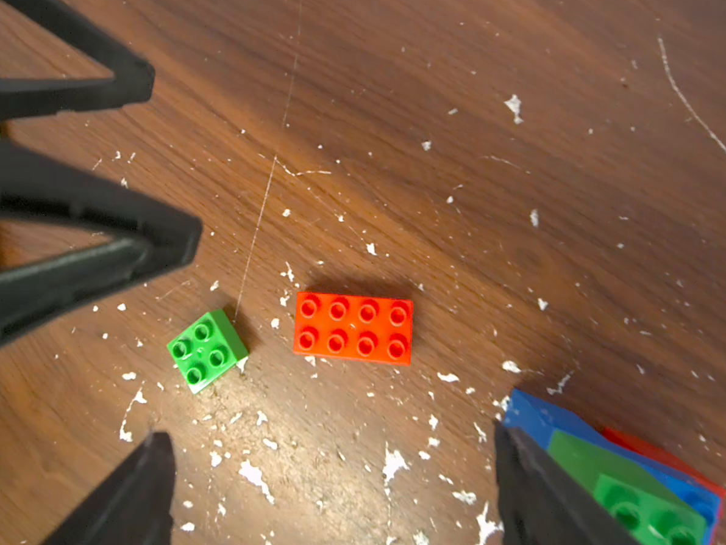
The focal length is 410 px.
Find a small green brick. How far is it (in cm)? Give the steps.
Location: (207, 350)
Edges: (189, 326), (224, 373)
Span in pixels = sqrt((224 - 189)^2 + (373 - 326)^2) = 59 px
Actual span ≈ 3.2 cm
Distance from the camera = focal length * actual span / span in pixels = 410 * 3.2 / 59 = 22.2 cm
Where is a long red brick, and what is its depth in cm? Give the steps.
Location: (353, 328)
Edges: (295, 323), (412, 333)
Span in pixels = sqrt((412 - 295)^2 + (333 - 323)^2) = 117 px
Actual span ≈ 6.3 cm
Distance from the camera = focal length * actual span / span in pixels = 410 * 6.3 / 117 = 22.1 cm
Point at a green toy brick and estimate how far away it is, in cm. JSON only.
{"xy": [636, 495], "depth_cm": 12.6}
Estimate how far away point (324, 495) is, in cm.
23.3
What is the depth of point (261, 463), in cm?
24.0
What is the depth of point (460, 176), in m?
0.239
